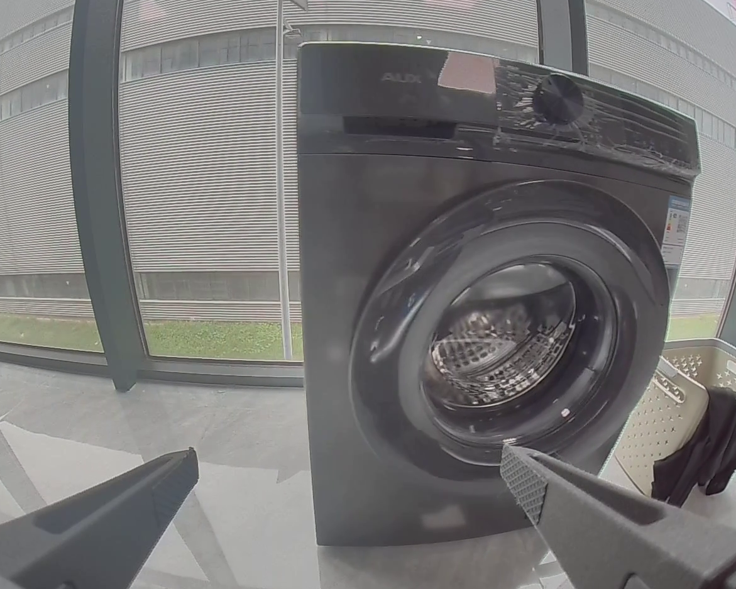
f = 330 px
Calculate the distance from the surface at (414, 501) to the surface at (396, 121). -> 0.578 meters
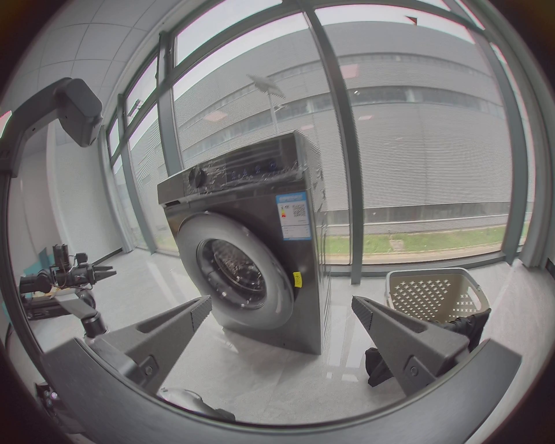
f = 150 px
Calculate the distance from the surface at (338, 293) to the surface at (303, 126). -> 1.057 meters
